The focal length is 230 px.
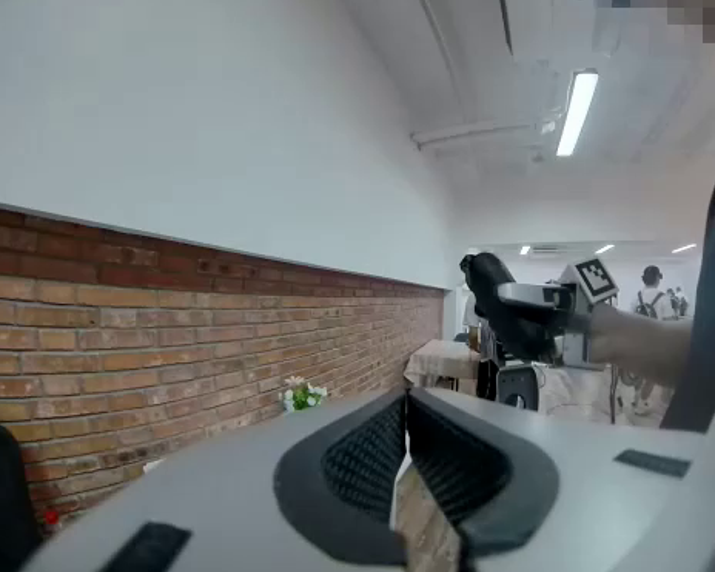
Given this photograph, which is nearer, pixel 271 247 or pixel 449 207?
pixel 271 247

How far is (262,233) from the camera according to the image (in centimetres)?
79.4

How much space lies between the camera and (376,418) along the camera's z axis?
0.087m

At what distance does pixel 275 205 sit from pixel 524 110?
2.759m

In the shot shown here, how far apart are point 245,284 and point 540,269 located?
4636mm

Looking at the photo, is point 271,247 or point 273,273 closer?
point 271,247

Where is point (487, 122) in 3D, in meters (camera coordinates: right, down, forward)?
(1.158, -1.533, 1.661)

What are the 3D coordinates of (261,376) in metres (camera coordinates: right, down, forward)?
(-0.411, 0.380, 0.943)

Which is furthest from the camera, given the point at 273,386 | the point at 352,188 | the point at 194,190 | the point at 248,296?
the point at 352,188

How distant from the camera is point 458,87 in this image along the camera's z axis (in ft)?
5.412

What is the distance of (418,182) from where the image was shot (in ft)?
6.943

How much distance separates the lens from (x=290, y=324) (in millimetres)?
1085

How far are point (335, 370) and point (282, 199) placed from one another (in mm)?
963

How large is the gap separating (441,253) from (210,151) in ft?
8.845

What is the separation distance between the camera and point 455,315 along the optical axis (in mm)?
3398

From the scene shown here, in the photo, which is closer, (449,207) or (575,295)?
(575,295)

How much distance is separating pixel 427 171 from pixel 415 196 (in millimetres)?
609

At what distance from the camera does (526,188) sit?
277.1cm

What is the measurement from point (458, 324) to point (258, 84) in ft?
12.049

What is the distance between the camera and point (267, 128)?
29.73 inches

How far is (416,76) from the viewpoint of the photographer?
163.6 cm

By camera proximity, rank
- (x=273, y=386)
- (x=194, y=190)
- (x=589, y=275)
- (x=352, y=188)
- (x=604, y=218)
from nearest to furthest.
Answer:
1. (x=589, y=275)
2. (x=194, y=190)
3. (x=273, y=386)
4. (x=352, y=188)
5. (x=604, y=218)

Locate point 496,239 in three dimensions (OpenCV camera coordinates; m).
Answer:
(2.049, -0.686, 3.018)
